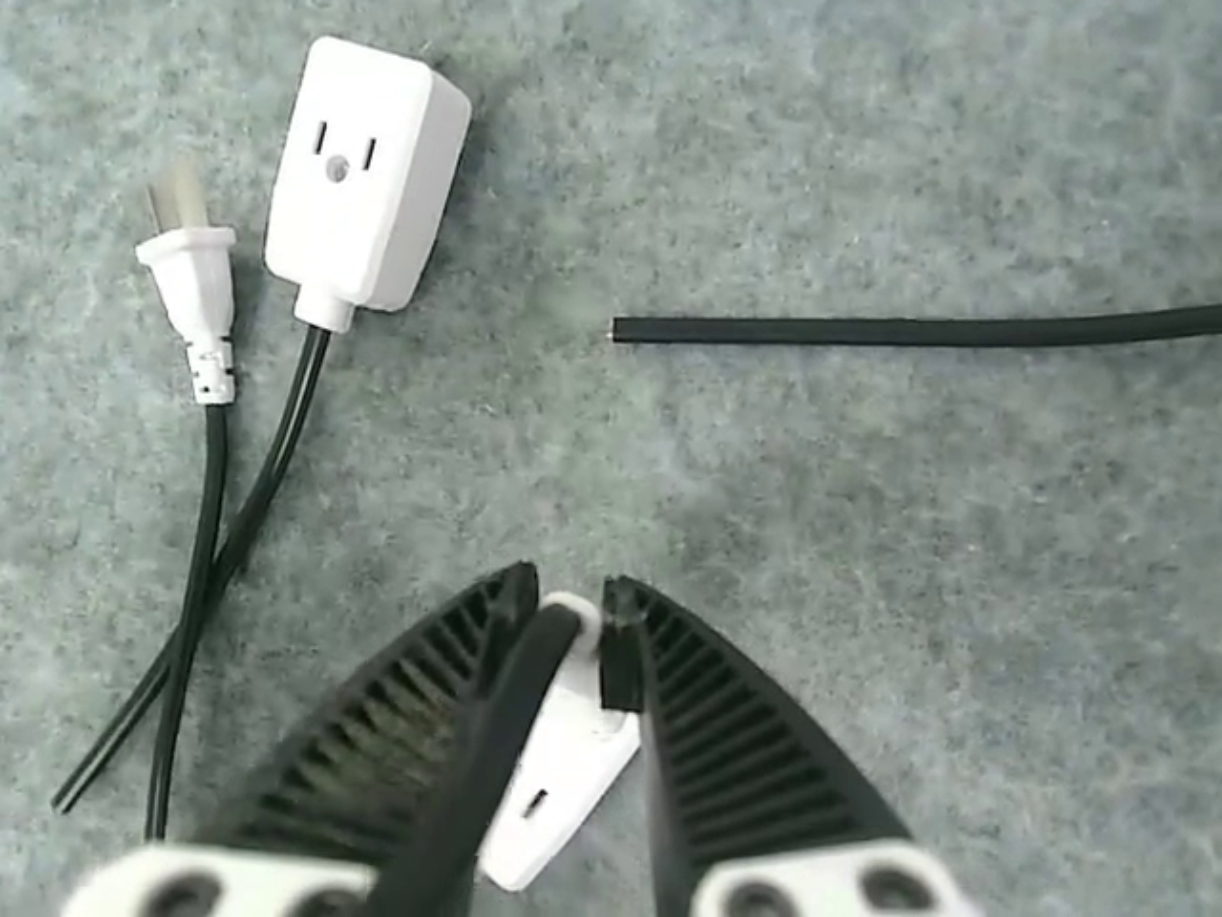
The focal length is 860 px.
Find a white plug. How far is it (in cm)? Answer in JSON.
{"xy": [379, 123], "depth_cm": 18.4}
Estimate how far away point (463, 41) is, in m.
0.220
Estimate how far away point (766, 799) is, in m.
0.087
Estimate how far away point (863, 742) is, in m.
0.173
